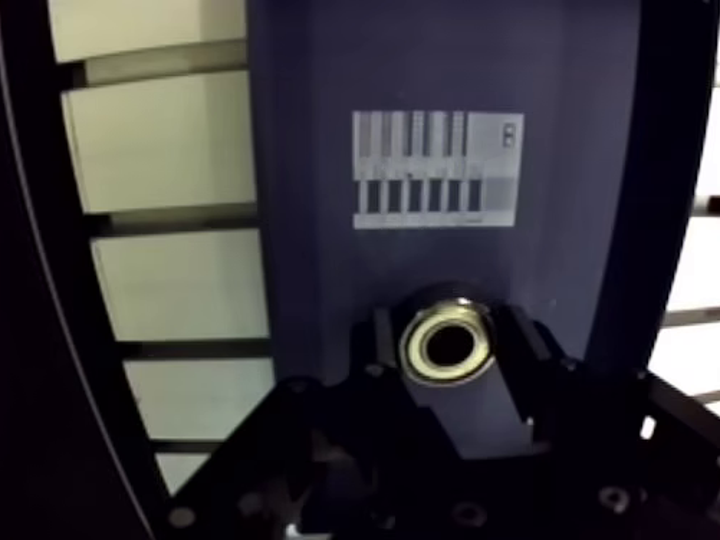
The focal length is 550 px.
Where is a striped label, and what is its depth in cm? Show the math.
Location: (436, 171)
Endpoints: (352, 170), (519, 170)
Size in the image = 519 - 352 = 167 px
Physical size ≈ 5.0 cm
Depth = focal length * physical size / size in the image = 550 * 5.0 / 167 = 16.5 cm
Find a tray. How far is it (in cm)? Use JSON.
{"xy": [312, 174], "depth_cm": 15.5}
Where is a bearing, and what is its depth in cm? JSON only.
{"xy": [450, 342], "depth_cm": 17.9}
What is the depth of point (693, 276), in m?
0.189
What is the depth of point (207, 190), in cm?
16.2
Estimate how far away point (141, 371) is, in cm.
19.5
